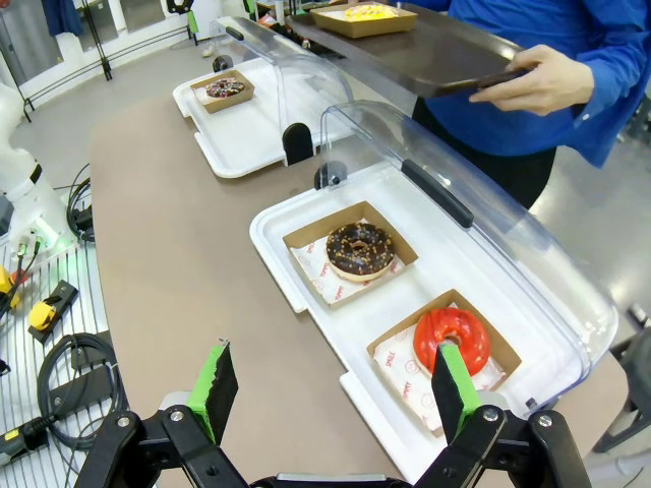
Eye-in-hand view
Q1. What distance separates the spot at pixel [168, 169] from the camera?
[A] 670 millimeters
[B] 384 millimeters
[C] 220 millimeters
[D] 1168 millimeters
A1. [A]

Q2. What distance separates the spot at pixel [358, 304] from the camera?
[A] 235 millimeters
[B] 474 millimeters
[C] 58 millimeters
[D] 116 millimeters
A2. [B]

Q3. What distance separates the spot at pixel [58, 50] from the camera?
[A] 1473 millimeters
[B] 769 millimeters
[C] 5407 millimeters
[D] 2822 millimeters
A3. [D]

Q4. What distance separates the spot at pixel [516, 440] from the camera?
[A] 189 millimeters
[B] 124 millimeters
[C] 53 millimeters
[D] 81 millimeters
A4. [D]

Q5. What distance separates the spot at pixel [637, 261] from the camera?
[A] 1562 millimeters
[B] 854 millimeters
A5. [A]

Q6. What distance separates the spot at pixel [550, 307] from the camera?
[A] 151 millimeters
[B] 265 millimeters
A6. [B]

